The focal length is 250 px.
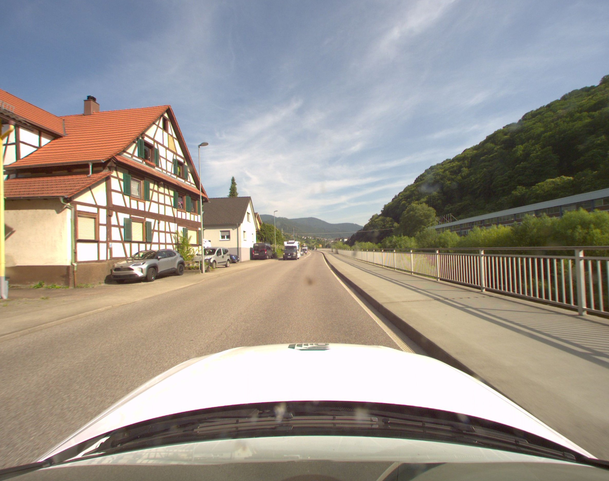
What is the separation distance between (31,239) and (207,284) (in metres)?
7.61

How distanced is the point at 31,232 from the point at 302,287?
11.9 m

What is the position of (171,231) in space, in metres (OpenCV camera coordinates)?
(-9.22, -0.62, 17.34)

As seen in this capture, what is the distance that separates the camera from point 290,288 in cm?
974

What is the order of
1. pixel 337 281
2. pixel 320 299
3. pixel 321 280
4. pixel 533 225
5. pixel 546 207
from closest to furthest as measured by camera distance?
pixel 320 299, pixel 337 281, pixel 321 280, pixel 533 225, pixel 546 207

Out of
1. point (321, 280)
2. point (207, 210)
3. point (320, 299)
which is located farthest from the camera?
point (207, 210)

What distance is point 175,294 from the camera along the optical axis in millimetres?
8866

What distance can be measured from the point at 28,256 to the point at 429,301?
15.7 m

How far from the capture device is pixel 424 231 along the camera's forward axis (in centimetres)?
6888

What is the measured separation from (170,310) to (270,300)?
8.77 feet

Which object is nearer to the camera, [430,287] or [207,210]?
[430,287]

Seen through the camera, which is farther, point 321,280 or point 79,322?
point 321,280

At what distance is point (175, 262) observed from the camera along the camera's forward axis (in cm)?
1405

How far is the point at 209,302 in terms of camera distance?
7.51 metres

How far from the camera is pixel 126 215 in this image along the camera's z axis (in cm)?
1367

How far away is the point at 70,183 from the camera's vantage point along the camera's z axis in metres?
11.7

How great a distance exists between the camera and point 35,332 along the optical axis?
4.79 metres

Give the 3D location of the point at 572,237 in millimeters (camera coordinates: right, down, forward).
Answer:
(34509, -295, 32259)

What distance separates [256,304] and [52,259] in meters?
10.1

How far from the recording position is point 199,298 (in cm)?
815

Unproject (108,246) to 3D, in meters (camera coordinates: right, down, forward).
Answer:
(-9.75, 0.29, 12.48)

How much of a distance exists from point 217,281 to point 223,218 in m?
21.8

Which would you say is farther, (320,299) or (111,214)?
(111,214)
